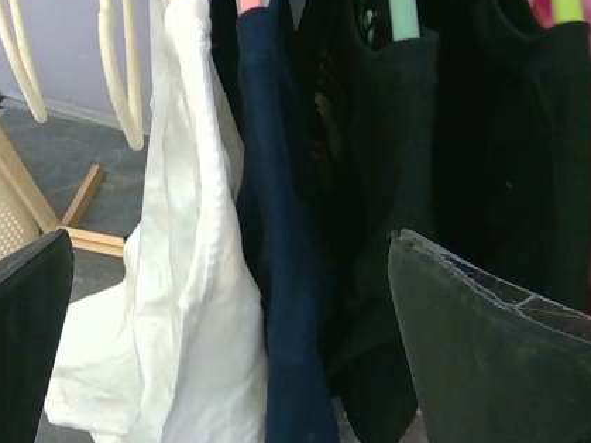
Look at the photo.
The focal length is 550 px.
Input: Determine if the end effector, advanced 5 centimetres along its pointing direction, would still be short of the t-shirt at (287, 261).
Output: yes
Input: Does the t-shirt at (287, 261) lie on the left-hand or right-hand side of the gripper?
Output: right
